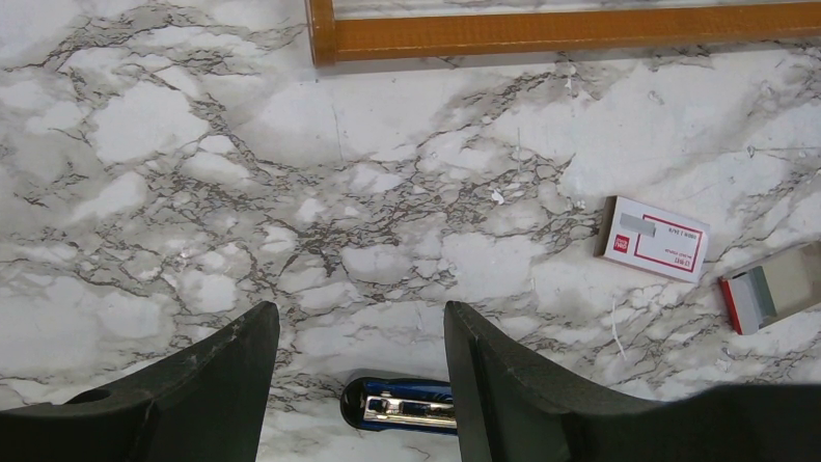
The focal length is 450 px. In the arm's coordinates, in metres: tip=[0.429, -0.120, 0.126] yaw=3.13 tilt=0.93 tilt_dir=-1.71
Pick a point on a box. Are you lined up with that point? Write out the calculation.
Box: pixel (651, 239)
Going straight down, the gripper lands at: (339, 297)
Gap right in the image: about 0.192 m
Gap up in the image: about 0.034 m
Image right, in the arm's axes = (cos(yaw), sin(yaw)) = (cos(3.13), sin(3.13)) = (-1.000, 0.012)
Image up, in the arm's axes = (-sin(yaw), cos(yaw)) = (-0.012, -1.000)
Move = gap right * image right + gap up * image up = 0.192 * (-1.000, 0.012) + 0.034 * (-0.012, -1.000) = (-0.192, -0.032) m
Goal = tip + move = (0.429, -0.120) + (-0.192, -0.032) = (0.237, -0.152) m
Length of the move = sqrt((-0.192)^2 + (-0.032)^2) = 0.195 m
Lined up (within 0.02 m)? 0.195 >= 0.02, so no
